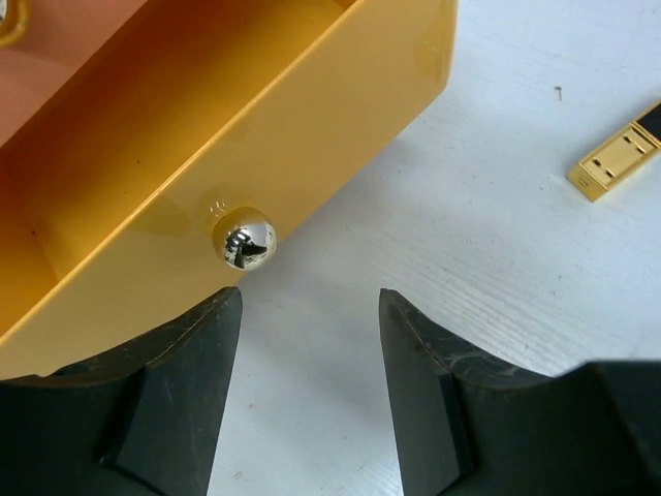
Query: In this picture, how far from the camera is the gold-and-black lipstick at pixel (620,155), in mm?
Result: Around 224 mm.
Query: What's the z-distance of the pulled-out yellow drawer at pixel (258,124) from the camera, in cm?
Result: About 11.5 cm from the camera.
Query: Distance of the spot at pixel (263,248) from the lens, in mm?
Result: About 133 mm.
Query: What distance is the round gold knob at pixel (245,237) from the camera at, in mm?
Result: 129 mm or so.
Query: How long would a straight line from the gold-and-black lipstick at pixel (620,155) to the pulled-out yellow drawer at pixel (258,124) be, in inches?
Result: 8.5 in
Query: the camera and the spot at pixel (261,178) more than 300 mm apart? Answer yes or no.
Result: No
